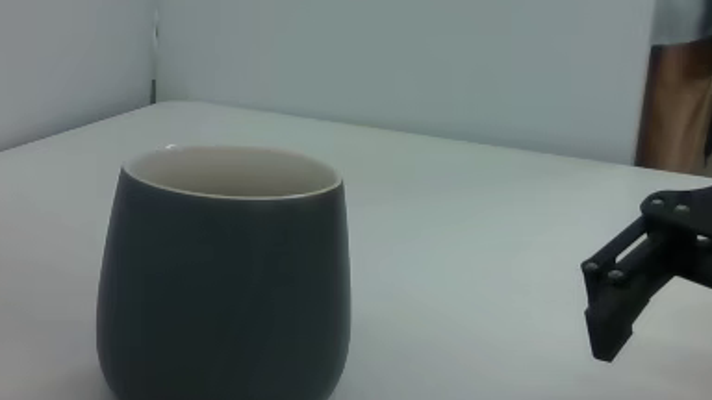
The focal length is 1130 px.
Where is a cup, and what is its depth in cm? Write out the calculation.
Position in the image: (223, 295)
Endpoints: (99, 291), (349, 291)
Apparent span = 349 - 99 = 250 px
Actual span ≈ 9.0 cm
Depth = focal length * actual span / apparent span = 1130 * 9.0 / 250 = 40.7 cm
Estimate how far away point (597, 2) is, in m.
0.830
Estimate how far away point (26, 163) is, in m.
0.745
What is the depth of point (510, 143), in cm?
87.3
